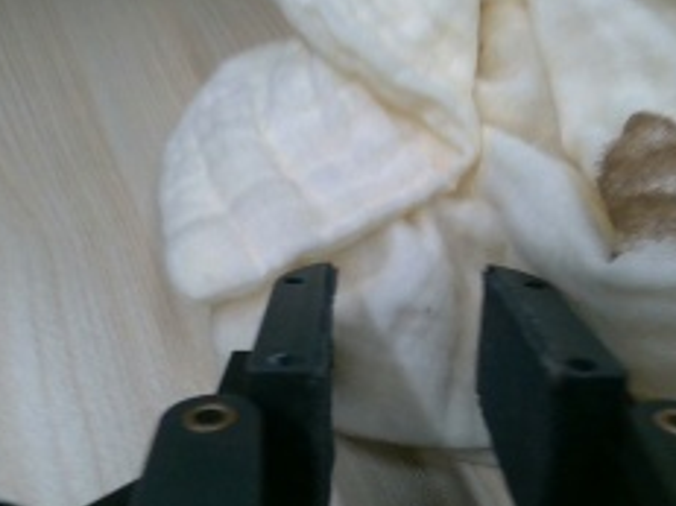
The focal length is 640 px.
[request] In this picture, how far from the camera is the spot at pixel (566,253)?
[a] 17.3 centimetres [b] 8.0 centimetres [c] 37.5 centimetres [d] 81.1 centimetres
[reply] b
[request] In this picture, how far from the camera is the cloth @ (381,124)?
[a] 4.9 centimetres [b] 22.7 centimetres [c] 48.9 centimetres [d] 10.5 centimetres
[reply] d
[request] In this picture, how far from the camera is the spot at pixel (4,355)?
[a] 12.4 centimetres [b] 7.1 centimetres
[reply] a
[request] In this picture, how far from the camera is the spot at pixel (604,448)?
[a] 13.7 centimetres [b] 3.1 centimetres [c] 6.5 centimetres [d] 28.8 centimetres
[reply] c
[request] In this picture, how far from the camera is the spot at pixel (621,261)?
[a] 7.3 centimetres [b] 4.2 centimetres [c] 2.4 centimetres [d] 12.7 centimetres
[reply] a
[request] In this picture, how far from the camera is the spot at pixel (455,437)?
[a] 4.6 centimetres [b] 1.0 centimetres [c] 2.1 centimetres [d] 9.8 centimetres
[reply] d
